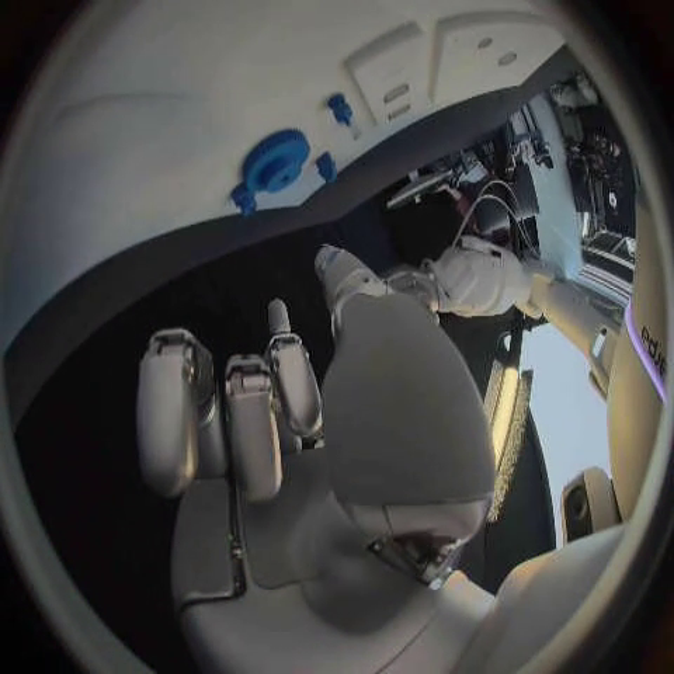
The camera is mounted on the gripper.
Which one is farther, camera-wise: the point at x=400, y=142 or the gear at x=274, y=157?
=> point at x=400, y=142
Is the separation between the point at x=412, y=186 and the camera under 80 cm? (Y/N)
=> N
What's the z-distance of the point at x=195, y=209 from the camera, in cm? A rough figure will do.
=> 13
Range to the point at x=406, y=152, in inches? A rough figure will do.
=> 11
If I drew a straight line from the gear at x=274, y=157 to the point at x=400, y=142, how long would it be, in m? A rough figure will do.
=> 0.23
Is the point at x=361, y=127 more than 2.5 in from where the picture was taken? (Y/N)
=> Y
